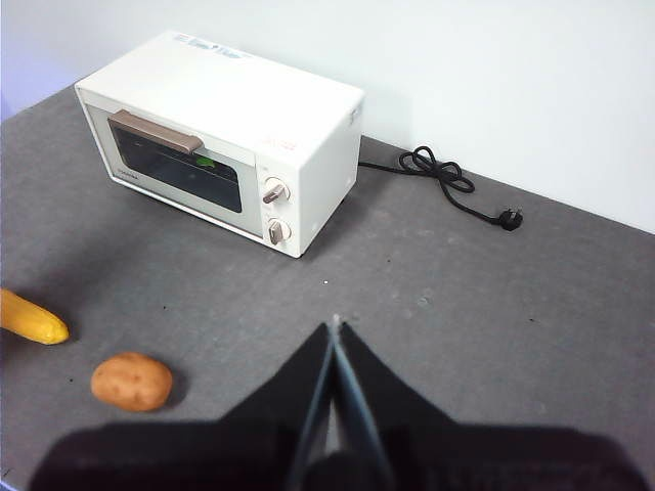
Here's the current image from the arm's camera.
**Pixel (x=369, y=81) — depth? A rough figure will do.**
About 86 centimetres.

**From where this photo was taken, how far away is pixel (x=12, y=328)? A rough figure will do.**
About 58 centimetres.

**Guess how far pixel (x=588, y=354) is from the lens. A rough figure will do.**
About 65 centimetres.

